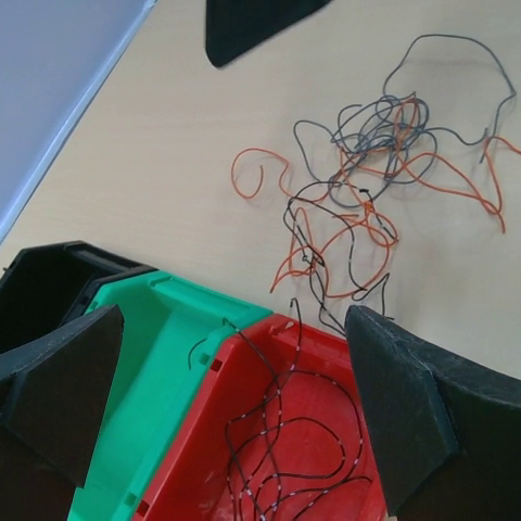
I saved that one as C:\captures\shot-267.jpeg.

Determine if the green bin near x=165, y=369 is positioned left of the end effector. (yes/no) Yes
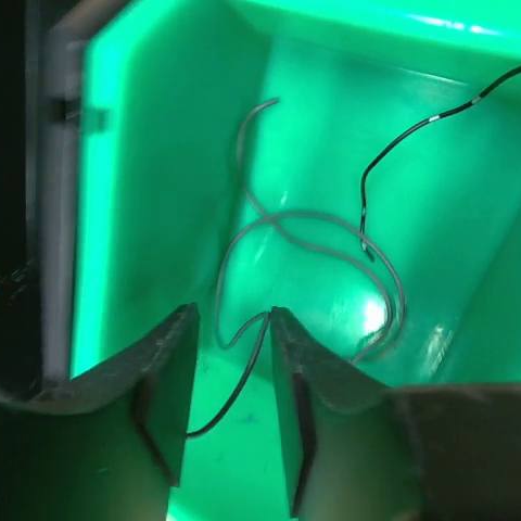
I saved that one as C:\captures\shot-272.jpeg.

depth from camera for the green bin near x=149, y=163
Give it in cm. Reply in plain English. The green bin near x=149, y=163 has a depth from the camera of 11.7 cm.
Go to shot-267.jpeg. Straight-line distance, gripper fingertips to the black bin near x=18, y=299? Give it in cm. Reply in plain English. The black bin near x=18, y=299 is located 32.2 cm from the end effector's fingertips.
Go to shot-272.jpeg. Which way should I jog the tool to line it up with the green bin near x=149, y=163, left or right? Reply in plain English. The green bin near x=149, y=163 lies to the gripper's left.
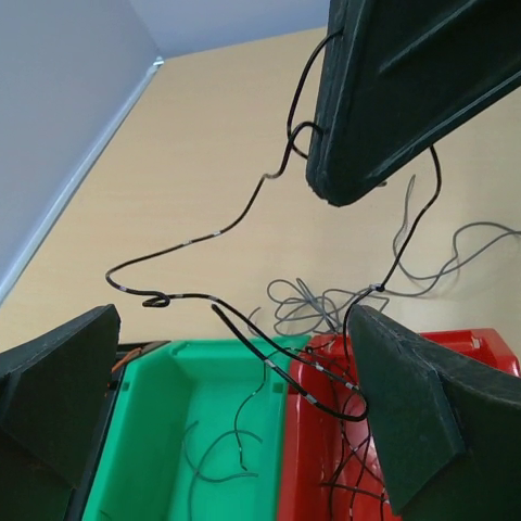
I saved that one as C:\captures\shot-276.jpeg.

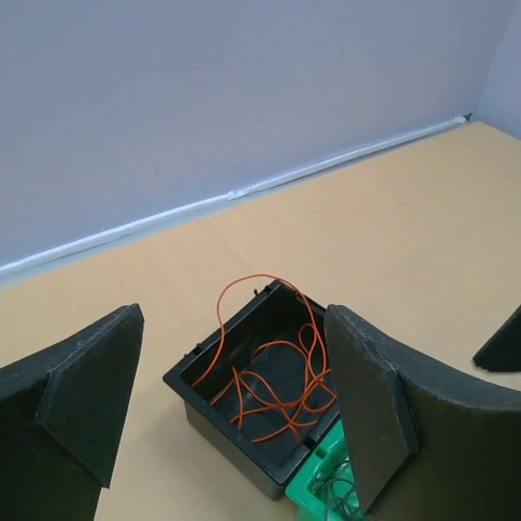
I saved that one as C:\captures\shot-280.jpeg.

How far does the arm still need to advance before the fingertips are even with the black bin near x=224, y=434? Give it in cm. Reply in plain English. The black bin near x=224, y=434 lies ahead of the gripper tips, along the gripper axis, by 1.5 cm.
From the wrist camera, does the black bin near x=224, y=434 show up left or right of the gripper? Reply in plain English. The lateral correction needed for the black bin near x=224, y=434 is to the left.
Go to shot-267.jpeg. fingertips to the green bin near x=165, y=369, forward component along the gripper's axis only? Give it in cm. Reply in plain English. For the fingertips to be even with the green bin near x=165, y=369, the arm must advance 7.8 cm.
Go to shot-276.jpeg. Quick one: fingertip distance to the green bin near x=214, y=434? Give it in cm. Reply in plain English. The distance separating the green bin near x=214, y=434 from the fingertips is 21.0 cm.
